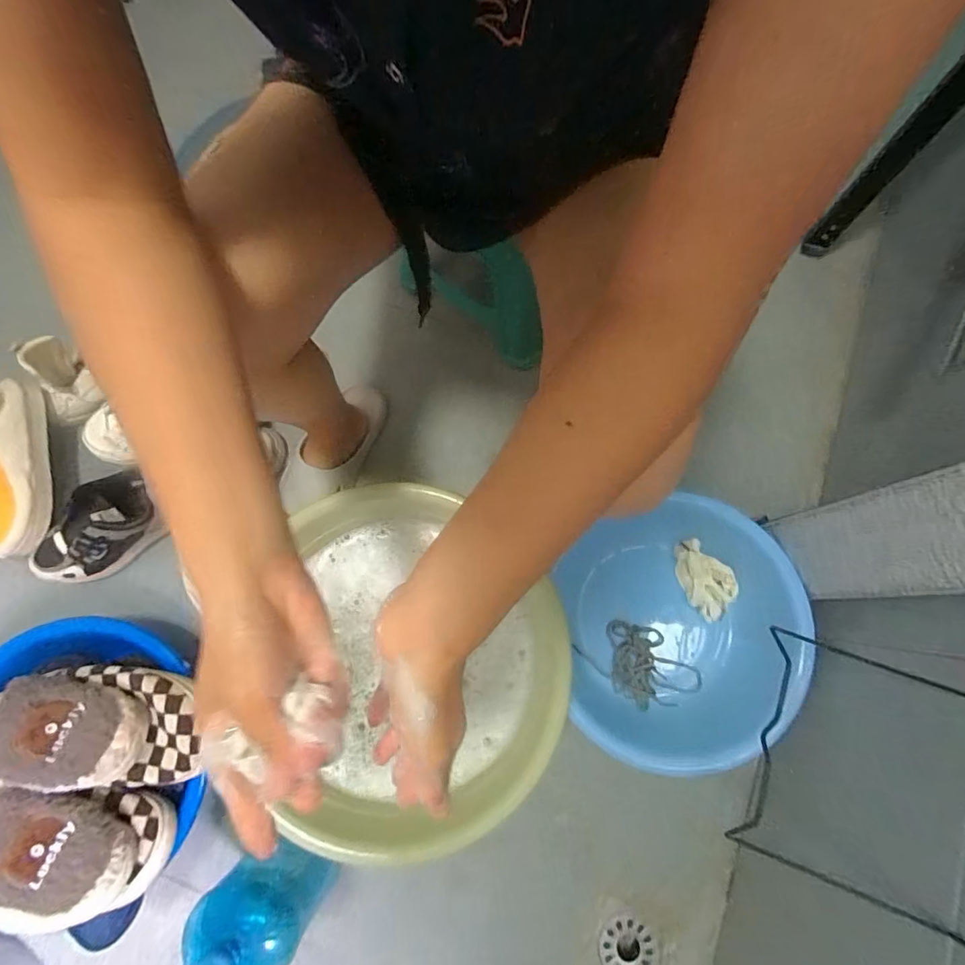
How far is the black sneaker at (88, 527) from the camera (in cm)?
70.9
